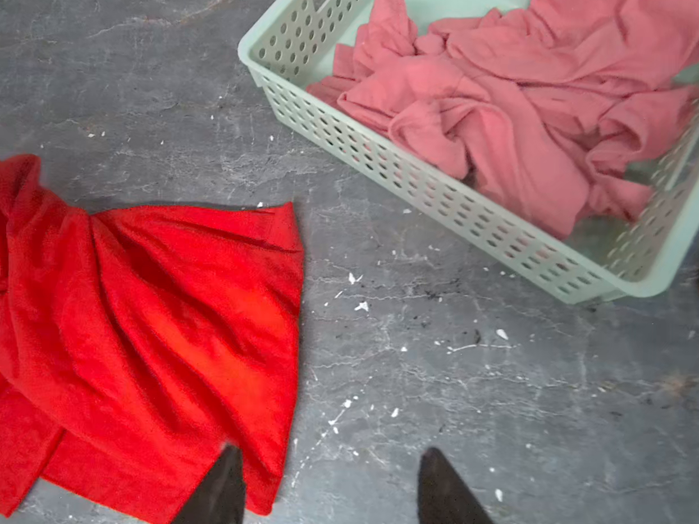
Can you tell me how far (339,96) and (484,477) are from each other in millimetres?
306

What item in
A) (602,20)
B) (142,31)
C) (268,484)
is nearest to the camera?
(268,484)

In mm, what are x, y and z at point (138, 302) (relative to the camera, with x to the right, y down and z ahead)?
(-166, 30, 290)

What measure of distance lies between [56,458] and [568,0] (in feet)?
1.879

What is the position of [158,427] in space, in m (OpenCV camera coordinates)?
(-0.138, 0.111, 0.269)

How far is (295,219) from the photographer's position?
1.146 ft

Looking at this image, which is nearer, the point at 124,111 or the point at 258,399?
the point at 258,399

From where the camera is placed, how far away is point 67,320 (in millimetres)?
285

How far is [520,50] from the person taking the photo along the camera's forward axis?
1.114ft

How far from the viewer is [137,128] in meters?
0.393

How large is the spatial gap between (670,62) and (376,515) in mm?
390

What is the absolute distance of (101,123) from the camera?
399 mm

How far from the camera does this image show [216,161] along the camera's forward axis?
37.3cm

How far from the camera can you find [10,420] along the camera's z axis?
304 mm

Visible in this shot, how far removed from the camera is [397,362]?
1.005ft

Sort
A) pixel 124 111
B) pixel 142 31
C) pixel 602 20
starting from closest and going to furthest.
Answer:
pixel 602 20 < pixel 124 111 < pixel 142 31

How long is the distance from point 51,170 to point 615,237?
21.20 inches

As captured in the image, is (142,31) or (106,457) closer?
(106,457)

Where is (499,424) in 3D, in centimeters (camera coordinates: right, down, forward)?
(11.0, 11.2, 28.8)

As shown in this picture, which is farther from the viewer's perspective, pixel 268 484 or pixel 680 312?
pixel 680 312

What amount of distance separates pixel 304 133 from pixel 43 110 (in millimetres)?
315

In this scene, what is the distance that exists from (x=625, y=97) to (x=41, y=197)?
493 millimetres

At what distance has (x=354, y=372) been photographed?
30.7cm
